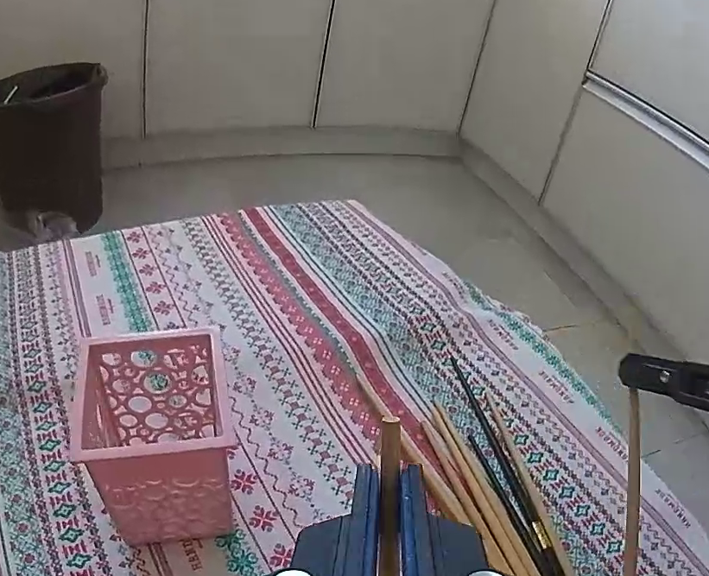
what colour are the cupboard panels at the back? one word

White

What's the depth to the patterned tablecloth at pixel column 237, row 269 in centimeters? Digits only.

47.3

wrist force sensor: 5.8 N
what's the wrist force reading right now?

5.8 N

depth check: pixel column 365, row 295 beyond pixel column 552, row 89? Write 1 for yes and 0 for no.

0

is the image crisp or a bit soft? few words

A bit soft

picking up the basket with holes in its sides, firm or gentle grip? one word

Gentle

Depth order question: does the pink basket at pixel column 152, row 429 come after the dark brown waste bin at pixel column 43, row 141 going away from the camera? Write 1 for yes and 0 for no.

0

